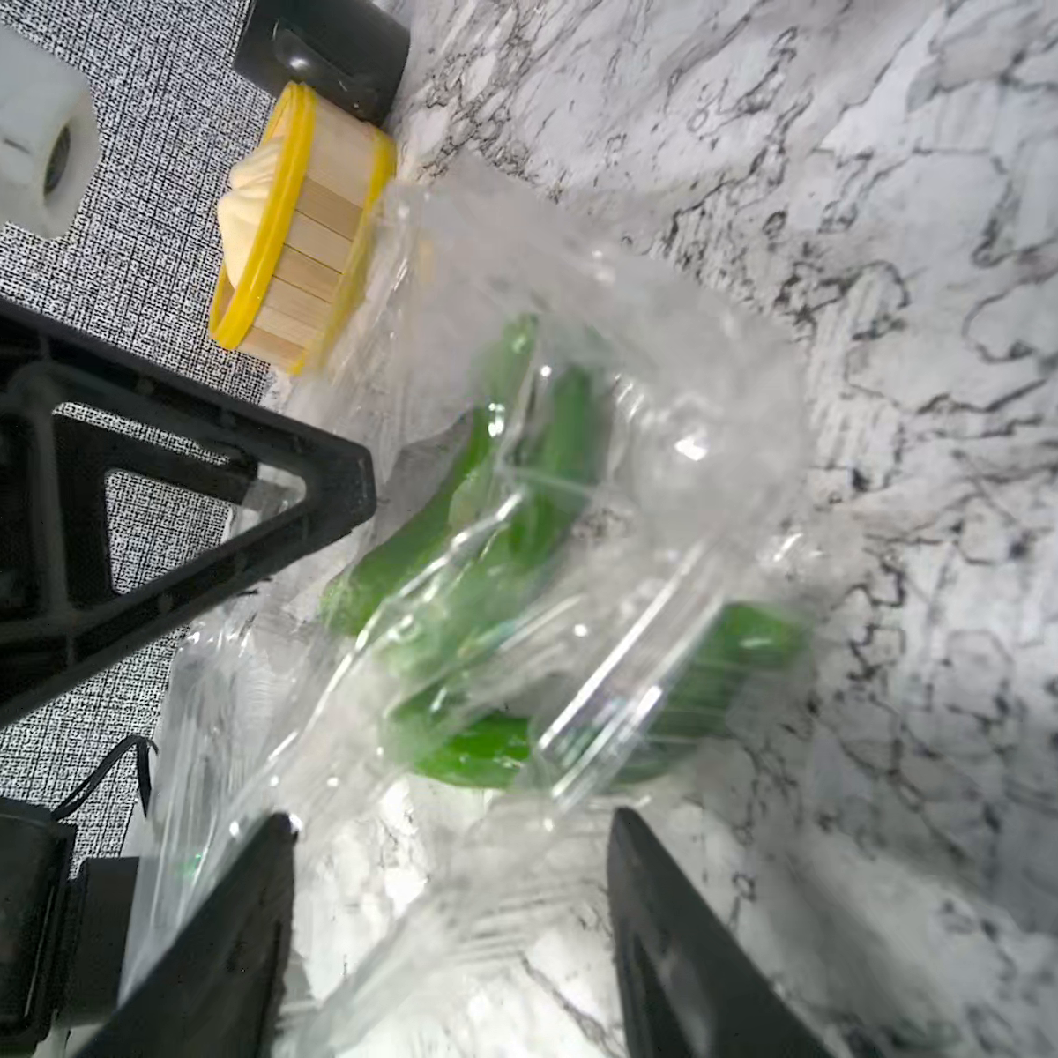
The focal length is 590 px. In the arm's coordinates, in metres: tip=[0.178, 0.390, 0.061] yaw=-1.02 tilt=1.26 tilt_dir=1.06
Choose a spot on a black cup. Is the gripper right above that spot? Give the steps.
Black cup: at (332, 46)
Going straight down, the gripper lands at: (658, 857)
Offset right in the image ≈ -0.112 m
Offset up in the image ≈ 0.425 m
Image right, in the arm's axes = (cos(yaw), sin(yaw)) = (cos(-1.02), sin(-1.02)) = (0.523, -0.852)
Image up, in the arm's axes = (-sin(yaw), cos(yaw)) = (0.852, 0.523)
Move = offset right · image right + offset up · image up = -0.112 · (0.523, -0.852) + 0.425 · (0.852, 0.523) = (0.304, 0.318) m
Goal = tip + move = (0.178, 0.390) + (0.304, 0.318) = (0.482, 0.708) m
Distance to move = √(0.304² + 0.318²) = 0.440 m
Lined up (within 0.02 m)? 0.440 ≥ 0.02, so no
